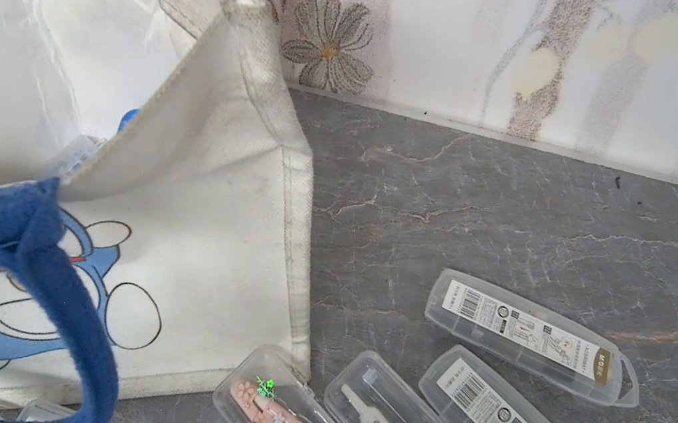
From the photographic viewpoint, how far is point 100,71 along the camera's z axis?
30.8cm

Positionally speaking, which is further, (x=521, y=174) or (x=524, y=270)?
(x=521, y=174)

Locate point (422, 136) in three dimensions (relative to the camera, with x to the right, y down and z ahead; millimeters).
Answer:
(82, -68, 452)

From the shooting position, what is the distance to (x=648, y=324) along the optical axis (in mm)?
341

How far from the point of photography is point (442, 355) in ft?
0.973

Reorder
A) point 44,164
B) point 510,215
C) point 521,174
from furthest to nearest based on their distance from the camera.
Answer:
1. point 521,174
2. point 510,215
3. point 44,164

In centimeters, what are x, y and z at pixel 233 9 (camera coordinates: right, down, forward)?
(-2.9, -5.1, 12.4)

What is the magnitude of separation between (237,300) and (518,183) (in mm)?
292

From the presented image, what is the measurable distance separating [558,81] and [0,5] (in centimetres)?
44.8

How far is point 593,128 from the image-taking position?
46.1 centimetres

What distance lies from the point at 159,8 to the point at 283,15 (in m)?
0.228

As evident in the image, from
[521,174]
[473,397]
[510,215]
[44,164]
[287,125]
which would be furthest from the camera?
[521,174]

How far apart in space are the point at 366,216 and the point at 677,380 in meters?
0.246

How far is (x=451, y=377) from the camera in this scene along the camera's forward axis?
284mm

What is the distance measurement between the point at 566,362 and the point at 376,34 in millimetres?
324

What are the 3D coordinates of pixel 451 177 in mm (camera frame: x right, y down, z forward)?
(103, -28, 421)

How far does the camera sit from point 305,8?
0.461m

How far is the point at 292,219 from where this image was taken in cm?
20.9

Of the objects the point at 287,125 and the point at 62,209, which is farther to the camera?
the point at 287,125

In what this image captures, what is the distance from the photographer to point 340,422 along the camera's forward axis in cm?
27.4

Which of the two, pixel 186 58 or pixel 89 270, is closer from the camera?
pixel 186 58

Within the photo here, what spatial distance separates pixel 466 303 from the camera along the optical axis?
319 millimetres

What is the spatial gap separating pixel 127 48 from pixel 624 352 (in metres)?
0.396
